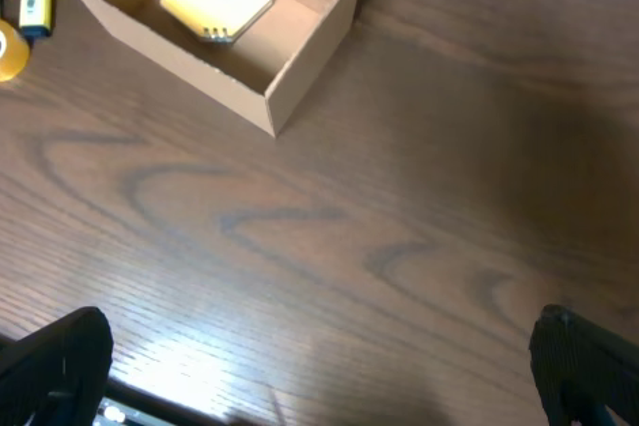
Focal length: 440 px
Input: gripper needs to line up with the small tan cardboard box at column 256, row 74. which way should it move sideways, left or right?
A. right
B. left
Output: B
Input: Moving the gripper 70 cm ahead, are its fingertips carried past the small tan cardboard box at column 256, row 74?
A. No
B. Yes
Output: B
